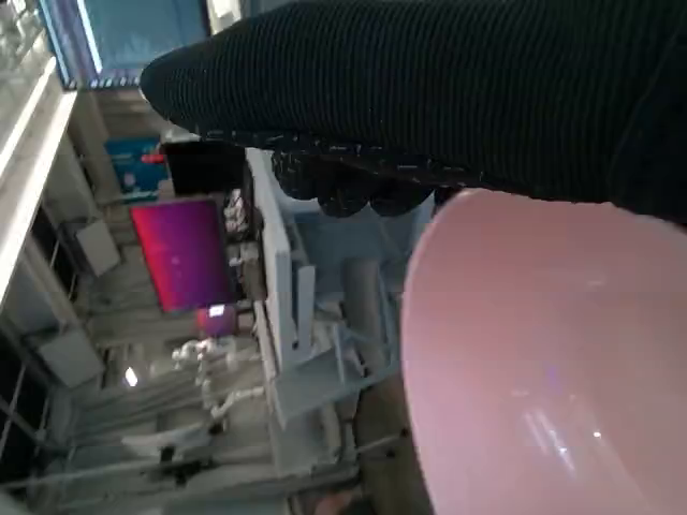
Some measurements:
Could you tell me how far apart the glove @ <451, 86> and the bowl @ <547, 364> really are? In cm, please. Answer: 20.0
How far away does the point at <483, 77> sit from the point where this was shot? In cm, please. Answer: 5.5
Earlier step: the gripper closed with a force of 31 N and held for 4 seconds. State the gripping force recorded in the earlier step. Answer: 31 N
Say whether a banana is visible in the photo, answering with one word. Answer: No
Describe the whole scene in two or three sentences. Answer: A black ribbed gripper finger or glove reaches in from the upper right, beside a smooth, glossy rounded object. Behind it is a cluttered indoor room, seen turned on its side, with desks, screens and what looks like white robotic equipment. Large windows or glass panels line part of the room.
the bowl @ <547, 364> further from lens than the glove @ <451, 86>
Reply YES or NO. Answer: YES
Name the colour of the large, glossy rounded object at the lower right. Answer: It is pink.
